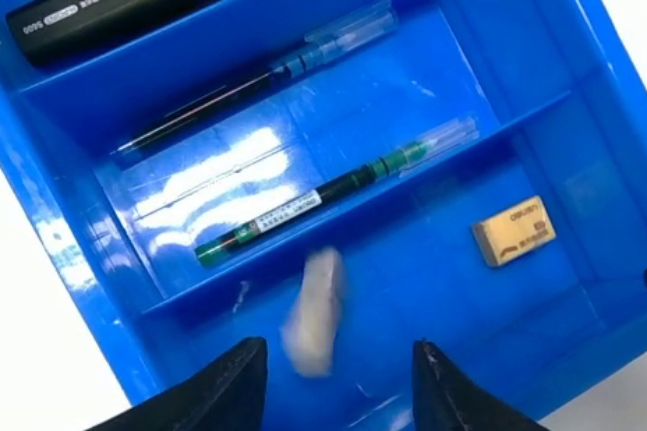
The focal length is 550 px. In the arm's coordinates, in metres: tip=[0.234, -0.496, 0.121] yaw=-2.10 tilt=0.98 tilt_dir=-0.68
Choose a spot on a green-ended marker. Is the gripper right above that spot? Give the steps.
Green-ended marker: at (458, 131)
Spot straight below the gripper: (303, 344)
Offset right in the image: about 0.071 m
Offset up in the image: about 0.097 m
Image right, in the arm's axes = (cos(yaw), sin(yaw)) = (cos(-2.10), sin(-2.10)) = (-0.505, -0.863)
Image up, in the arm's axes = (-sin(yaw), cos(yaw)) = (0.863, -0.505)
Move = offset right * image right + offset up * image up = 0.071 * (-0.505, -0.863) + 0.097 * (0.863, -0.505) = (0.048, -0.110) m
Target = tip + move = (0.234, -0.496) + (0.048, -0.110) = (0.282, -0.606) m
Distance to move = sqrt(0.048^2 + (-0.110)^2) = 0.120 m
Lined up (within 0.02 m)? 0.120 >= 0.02, so no
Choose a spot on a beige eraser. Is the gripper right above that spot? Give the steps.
Beige eraser: at (520, 229)
Spot straight below the gripper: (303, 344)
Offset right in the image: about 0.099 m
Offset up in the image: about 0.052 m
Image right, in the arm's axes = (cos(yaw), sin(yaw)) = (cos(-2.10), sin(-2.10)) = (-0.505, -0.863)
Image up, in the arm's axes = (-sin(yaw), cos(yaw)) = (0.863, -0.505)
Move = offset right * image right + offset up * image up = 0.099 * (-0.505, -0.863) + 0.052 * (0.863, -0.505) = (-0.005, -0.112) m
Target = tip + move = (0.234, -0.496) + (-0.005, -0.112) = (0.229, -0.608) m
Distance to move = sqrt((-0.005)^2 + (-0.112)^2) = 0.112 m
Lined up (within 0.02 m)? 0.112 >= 0.02, so no
